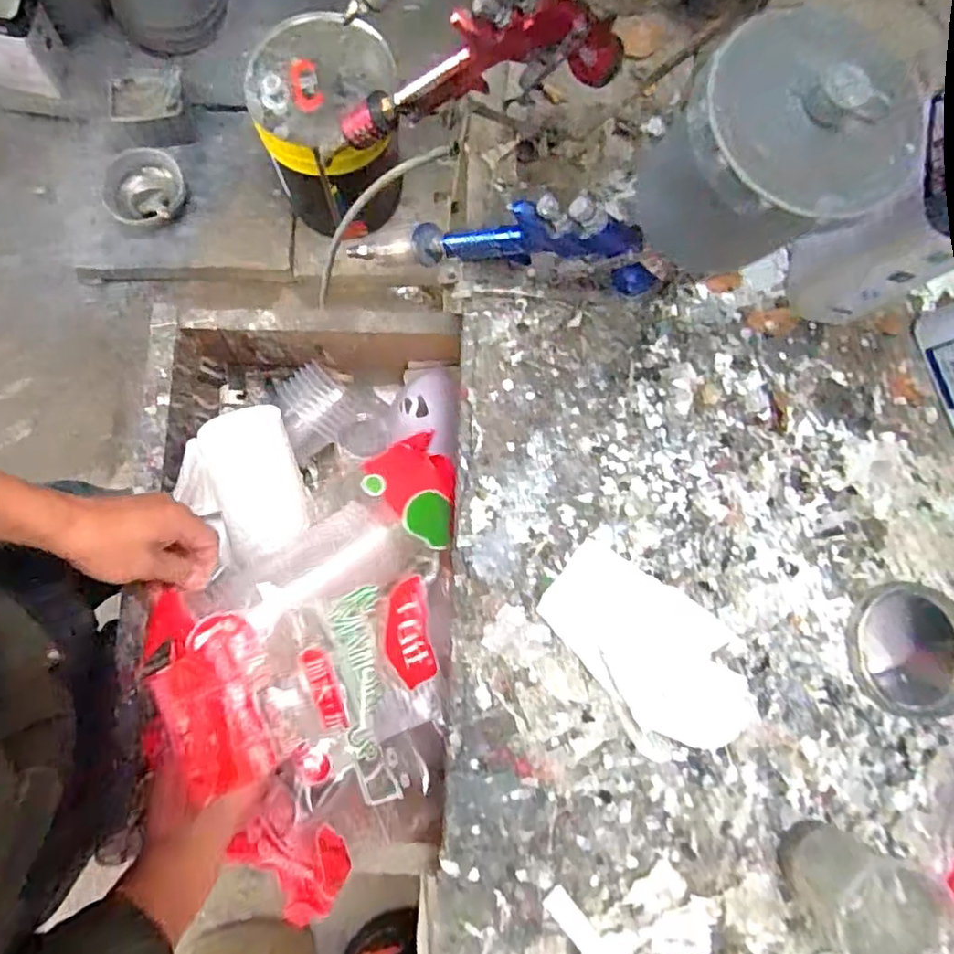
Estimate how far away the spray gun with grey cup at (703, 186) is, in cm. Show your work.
Edge pixels: (424, 263), (830, 9)
Actual size: about 33.3 cm
Size in pixels = sqrt((830 - 424)^2 + (263 - 9)^2) = 479 px
Focal length: about 610 px
Distance from the camera = focal length * actual size / size in pixels = 610 * 33.3 / 479 = 42.4 cm
